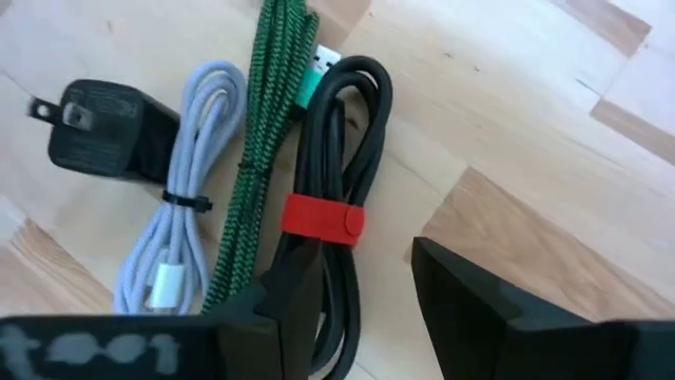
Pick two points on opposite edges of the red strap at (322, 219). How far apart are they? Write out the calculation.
Actual span ≈ 2.9 cm
Opposite edges: (282, 210), (363, 228)
Span in the image = √((363 − 282)² + (228 − 210)²) = 83 px
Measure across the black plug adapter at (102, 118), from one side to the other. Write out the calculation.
Actual span ≈ 3.2 cm
Opposite edges: (92, 174), (110, 82)
Span in the image = √((110 − 92)² + (174 − 82)²) = 94 px
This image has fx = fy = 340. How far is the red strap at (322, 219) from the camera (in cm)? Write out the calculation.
Depth = focal length × actual span ÷ span in the image = 340 × 2.9 ÷ 83 = 11.9 cm
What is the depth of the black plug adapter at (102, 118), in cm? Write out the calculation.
Depth = focal length × actual span ÷ span in the image = 340 × 3.2 ÷ 94 = 11.6 cm
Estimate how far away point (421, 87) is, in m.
0.141
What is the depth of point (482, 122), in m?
0.137
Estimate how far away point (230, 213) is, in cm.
13.3
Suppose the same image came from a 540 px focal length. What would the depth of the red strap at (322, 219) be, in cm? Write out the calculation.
Depth = focal length × actual span ÷ span in the image = 540 × 2.9 ÷ 83 = 18.9 cm
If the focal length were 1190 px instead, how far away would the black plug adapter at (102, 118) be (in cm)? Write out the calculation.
Depth = focal length × actual span ÷ span in the image = 1190 × 3.2 ÷ 94 = 40.5 cm
